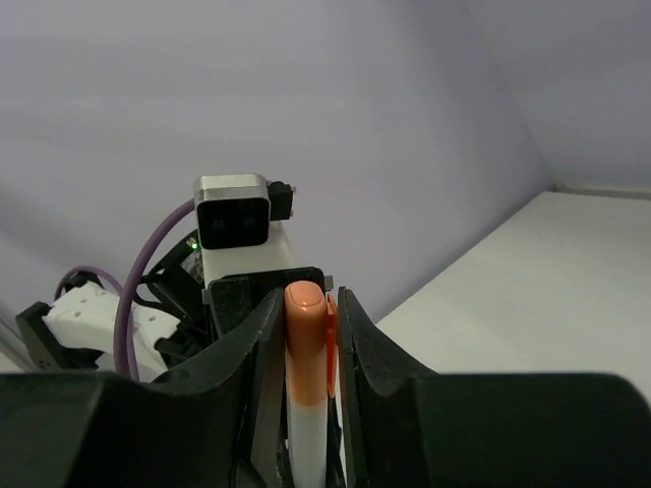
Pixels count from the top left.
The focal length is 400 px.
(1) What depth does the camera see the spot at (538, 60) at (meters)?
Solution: 0.709 meters
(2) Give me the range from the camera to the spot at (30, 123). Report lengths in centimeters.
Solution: 63.9 centimeters
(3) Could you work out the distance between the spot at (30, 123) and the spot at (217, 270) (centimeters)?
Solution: 61.8 centimeters
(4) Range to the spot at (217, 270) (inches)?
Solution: 9.2 inches
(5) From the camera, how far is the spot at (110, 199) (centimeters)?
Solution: 69.7 centimeters
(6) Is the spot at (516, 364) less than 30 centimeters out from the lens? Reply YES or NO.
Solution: NO
